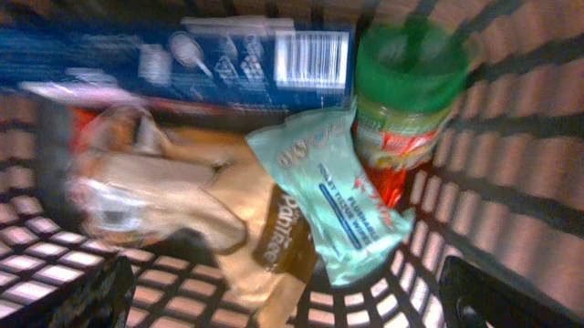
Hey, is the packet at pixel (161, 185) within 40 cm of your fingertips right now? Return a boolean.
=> True
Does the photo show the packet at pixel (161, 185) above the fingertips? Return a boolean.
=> True.
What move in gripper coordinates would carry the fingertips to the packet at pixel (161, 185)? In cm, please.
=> Measured from the fingertips in the gripper frame, the packet at pixel (161, 185) lies 10.0 cm to the left, 3.9 cm down and 12.7 cm forward.
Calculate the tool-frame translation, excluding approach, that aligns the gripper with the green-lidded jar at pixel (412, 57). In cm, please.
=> The in-plane displacement from the gripper axis to the green-lidded jar at pixel (412, 57) amounts to 7.4 cm to the right and 5.5 cm up.
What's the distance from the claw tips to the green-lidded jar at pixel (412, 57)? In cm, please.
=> The straight-line distance between the gripper tips and the green-lidded jar at pixel (412, 57) is 14.9 cm.
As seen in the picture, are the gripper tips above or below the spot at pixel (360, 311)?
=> In the picture, the gripper tips are above the spot at pixel (360, 311).
